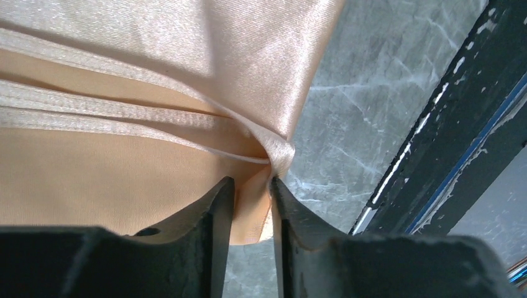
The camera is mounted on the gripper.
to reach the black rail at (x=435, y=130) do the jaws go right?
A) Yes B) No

A

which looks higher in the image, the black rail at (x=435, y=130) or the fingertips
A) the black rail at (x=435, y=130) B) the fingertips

A

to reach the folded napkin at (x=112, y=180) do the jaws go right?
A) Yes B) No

B

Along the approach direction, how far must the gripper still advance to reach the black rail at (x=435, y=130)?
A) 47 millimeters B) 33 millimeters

A

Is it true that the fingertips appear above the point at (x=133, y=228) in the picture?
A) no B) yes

B

